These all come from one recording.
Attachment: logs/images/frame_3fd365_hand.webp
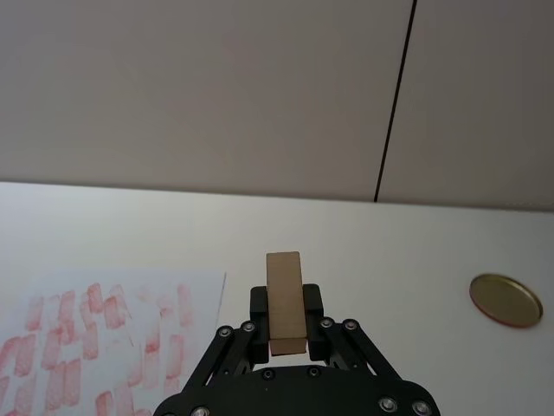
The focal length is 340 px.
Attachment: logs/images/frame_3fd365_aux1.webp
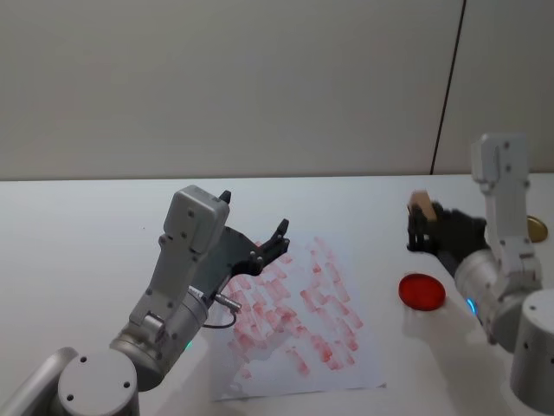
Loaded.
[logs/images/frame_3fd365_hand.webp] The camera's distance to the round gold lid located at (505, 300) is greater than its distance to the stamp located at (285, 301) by 19.4cm.
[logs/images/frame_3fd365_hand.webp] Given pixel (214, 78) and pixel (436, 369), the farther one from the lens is pixel (214, 78).
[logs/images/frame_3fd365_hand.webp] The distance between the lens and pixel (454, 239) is 43.1cm.
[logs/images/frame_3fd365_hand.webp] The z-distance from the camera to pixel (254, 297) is 16.9cm.
